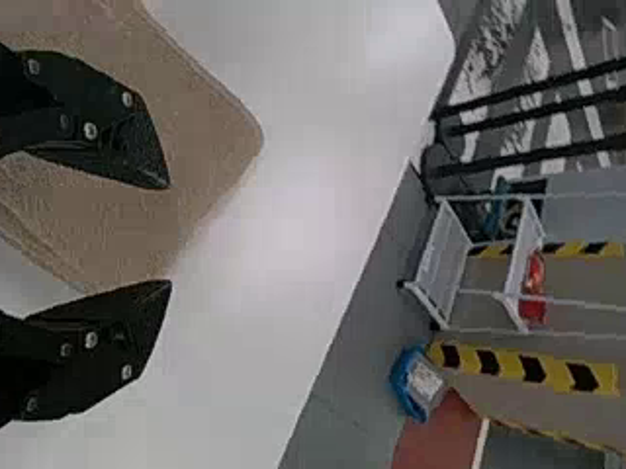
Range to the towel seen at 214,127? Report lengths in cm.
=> approximately 30.9 centimetres
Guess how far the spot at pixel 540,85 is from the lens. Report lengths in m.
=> approximately 1.814 metres
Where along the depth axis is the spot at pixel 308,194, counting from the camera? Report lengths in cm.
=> approximately 43.6 centimetres
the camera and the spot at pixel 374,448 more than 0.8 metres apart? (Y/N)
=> Y
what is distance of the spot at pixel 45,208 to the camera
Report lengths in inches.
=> approximately 9.6 inches
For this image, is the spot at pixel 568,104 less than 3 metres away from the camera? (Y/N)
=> Y
